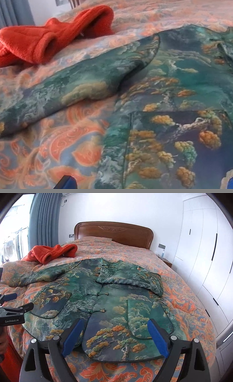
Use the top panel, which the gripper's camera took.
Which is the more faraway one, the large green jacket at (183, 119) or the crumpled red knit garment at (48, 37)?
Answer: the crumpled red knit garment
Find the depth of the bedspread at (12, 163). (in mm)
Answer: approx. 240 mm
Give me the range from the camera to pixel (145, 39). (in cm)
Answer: approx. 46.9 cm
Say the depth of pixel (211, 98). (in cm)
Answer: approx. 22.5 cm
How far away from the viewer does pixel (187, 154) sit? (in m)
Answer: approx. 0.164 m
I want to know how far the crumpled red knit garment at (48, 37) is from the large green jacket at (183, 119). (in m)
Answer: approx. 0.494 m
